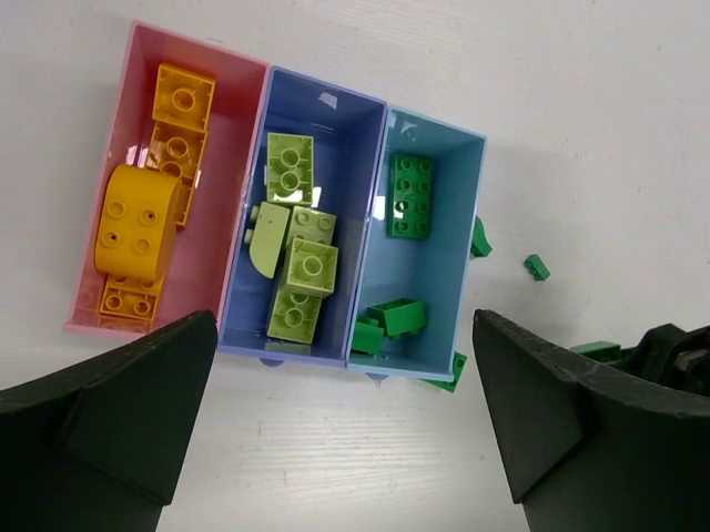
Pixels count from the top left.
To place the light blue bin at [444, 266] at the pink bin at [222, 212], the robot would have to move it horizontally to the left in the image.
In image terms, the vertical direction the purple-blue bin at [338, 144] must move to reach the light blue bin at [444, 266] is down.
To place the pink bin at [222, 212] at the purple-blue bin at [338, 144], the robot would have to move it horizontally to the right in the image.
